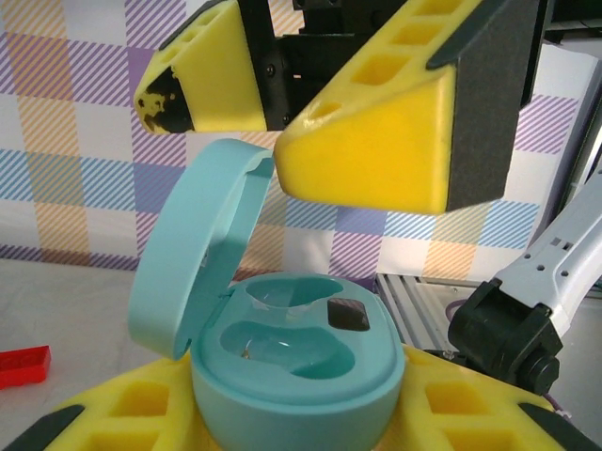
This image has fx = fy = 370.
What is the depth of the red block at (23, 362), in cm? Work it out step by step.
Real size ≈ 3.7 cm
Endpoints: (22, 348), (27, 385)
Apparent size = √((27 - 22)² + (385 - 348)²) = 37 px
Distance from the camera = focal length · real size / apparent size = 370 · 3.7 / 37 = 37.0 cm
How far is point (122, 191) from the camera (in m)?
0.630
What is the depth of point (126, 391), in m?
0.066
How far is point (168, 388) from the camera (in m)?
0.067
